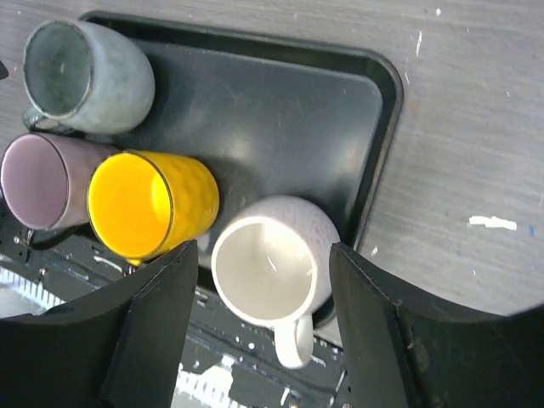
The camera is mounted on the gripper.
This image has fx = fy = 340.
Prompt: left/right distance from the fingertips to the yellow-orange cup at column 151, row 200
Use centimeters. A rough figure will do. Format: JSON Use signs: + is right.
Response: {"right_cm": -12}

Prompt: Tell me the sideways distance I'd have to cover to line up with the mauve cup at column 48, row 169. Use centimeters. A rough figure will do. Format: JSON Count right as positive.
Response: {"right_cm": -21}

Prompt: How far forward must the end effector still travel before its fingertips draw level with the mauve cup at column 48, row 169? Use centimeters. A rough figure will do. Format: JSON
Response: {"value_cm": 15}

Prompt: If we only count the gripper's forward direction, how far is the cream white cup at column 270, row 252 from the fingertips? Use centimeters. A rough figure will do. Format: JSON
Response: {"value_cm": 7}

